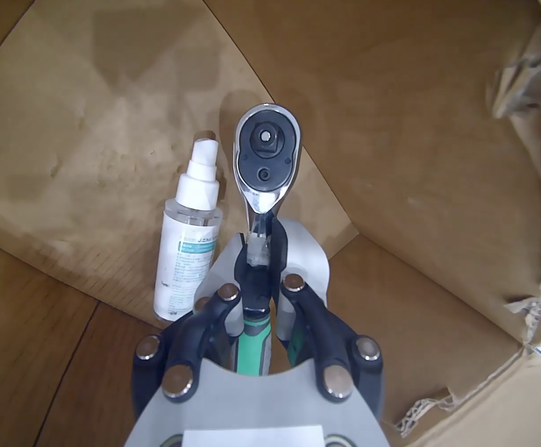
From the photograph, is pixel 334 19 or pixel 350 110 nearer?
pixel 334 19

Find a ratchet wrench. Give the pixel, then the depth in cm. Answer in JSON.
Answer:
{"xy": [265, 159], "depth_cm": 10.2}

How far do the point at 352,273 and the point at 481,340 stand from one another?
0.344ft

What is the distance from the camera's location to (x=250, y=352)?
10.4cm

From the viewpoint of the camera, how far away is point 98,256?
0.17 meters

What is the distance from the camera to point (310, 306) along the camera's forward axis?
0.08m

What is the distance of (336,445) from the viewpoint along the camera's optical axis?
0.148 feet

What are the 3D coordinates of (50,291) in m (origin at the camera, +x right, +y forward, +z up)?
(-0.167, 0.154, -0.052)

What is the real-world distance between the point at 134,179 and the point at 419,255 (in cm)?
21.0

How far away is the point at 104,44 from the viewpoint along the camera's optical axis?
0.377 ft

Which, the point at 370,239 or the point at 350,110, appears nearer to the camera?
the point at 350,110

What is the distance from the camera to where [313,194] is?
199 millimetres

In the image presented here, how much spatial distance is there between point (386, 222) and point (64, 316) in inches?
9.68

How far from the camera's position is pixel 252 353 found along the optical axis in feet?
0.34

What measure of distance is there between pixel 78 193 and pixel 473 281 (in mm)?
253

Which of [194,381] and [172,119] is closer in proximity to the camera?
[194,381]

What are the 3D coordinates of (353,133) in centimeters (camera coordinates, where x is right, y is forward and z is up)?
(4.1, 10.6, 4.5)

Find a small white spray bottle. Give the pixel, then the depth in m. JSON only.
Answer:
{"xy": [190, 239], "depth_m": 0.143}

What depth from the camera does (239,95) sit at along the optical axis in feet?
0.49
